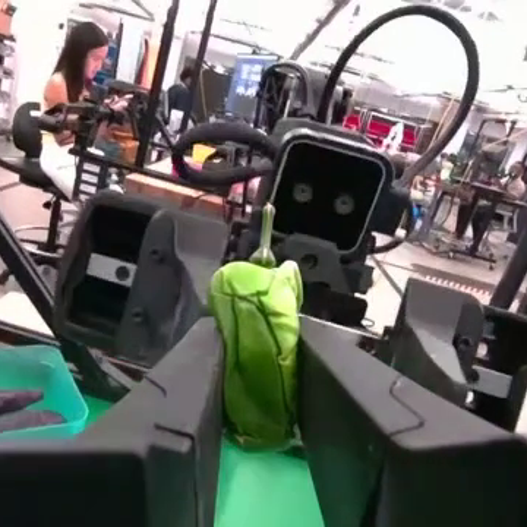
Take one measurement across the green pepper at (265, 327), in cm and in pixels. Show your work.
Actual size: about 1.7 cm
Edges: (217, 327), (299, 327)
Apparent size = 299 - 217 = 82 px
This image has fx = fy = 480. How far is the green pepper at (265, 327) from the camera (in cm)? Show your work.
Depth = focal length * actual size / apparent size = 480 * 1.7 / 82 = 10.0 cm
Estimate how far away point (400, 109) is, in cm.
431.0
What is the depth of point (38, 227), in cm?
315.7
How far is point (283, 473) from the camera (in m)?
0.527
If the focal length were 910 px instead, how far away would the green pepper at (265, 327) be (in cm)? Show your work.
Depth = focal length * actual size / apparent size = 910 * 1.7 / 82 = 18.9 cm
